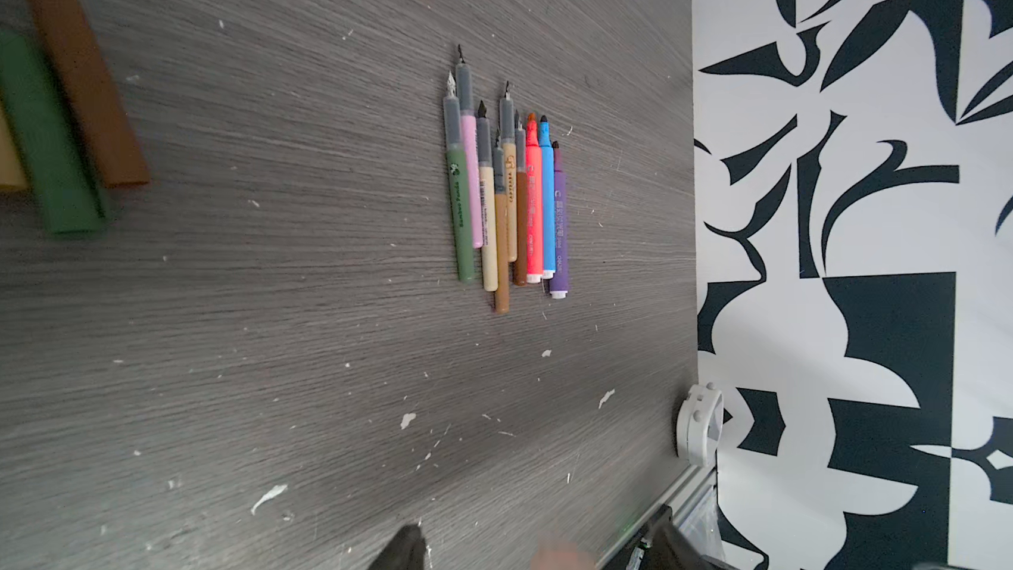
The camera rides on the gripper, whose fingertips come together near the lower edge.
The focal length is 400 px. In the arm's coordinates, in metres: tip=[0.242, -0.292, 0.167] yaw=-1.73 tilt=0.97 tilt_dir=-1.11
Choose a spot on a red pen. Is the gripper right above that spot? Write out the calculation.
Red pen: at (533, 154)
Going straight down, the gripper lands at: (283, 441)
Offset right in the picture ~ 0.165 m
Offset up in the picture ~ 0.179 m
Picture right, in the arm's axes = (cos(yaw), sin(yaw)) = (cos(-1.73), sin(-1.73)) = (-0.159, -0.987)
Picture up, in the arm's axes = (-sin(yaw), cos(yaw)) = (0.987, -0.159)
Move = offset right * picture right + offset up * picture up = 0.165 * (-0.159, -0.987) + 0.179 * (0.987, -0.159) = (0.150, -0.191) m
New position = tip + move = (0.242, -0.292) + (0.150, -0.191) = (0.392, -0.483) m
Length of the move = sqrt(0.150**2 + (-0.191)**2) = 0.243 m
Lined up (within 0.02 m)? 0.243 >= 0.02, so no
